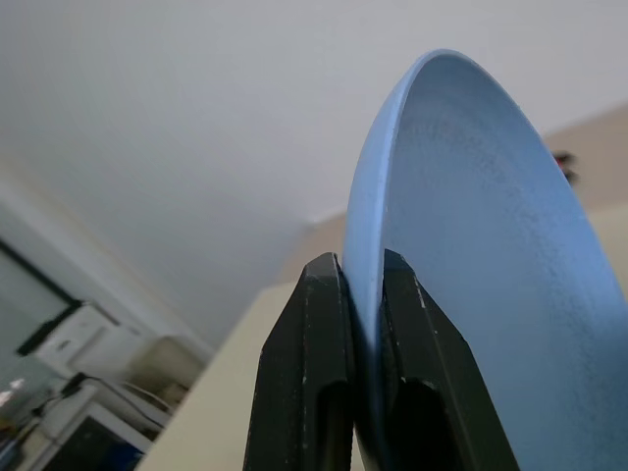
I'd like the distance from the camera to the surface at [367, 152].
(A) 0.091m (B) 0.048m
A
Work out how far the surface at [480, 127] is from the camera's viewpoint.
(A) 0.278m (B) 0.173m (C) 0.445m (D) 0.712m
B
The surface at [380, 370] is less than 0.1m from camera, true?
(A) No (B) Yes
B
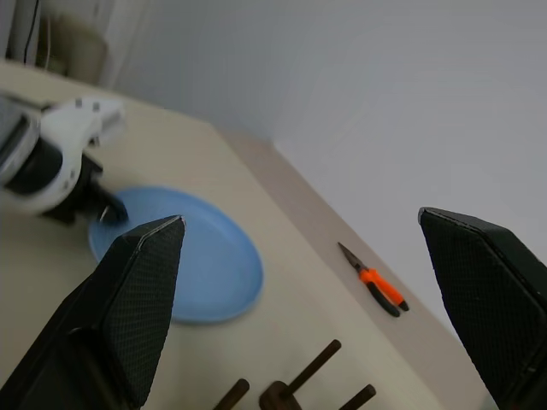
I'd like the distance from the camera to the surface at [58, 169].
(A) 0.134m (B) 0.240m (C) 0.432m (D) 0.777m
B
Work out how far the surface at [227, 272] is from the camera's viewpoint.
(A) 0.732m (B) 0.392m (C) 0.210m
B
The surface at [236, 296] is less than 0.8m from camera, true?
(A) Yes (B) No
A
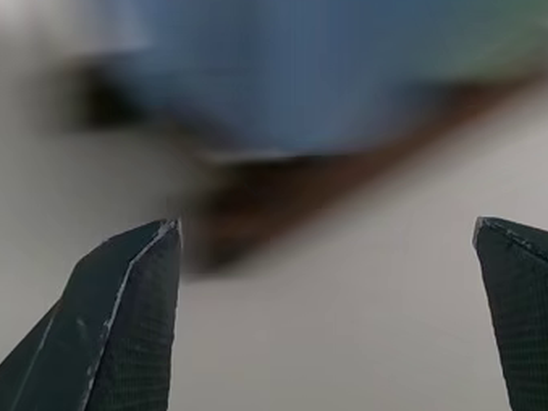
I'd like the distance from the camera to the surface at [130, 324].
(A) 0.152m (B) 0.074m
B
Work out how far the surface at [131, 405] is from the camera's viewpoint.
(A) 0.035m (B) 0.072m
B
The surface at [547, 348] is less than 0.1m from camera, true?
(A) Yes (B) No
A
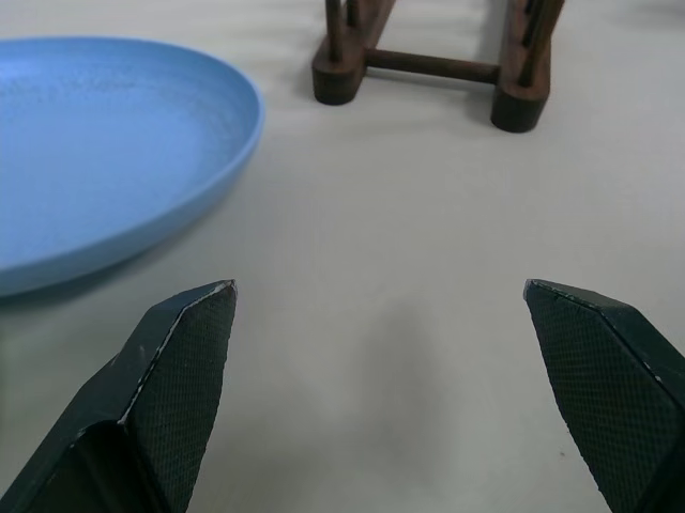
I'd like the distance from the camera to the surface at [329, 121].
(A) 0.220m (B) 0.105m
A
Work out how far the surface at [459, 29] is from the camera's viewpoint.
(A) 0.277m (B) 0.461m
A
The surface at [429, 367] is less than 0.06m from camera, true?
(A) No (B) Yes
A
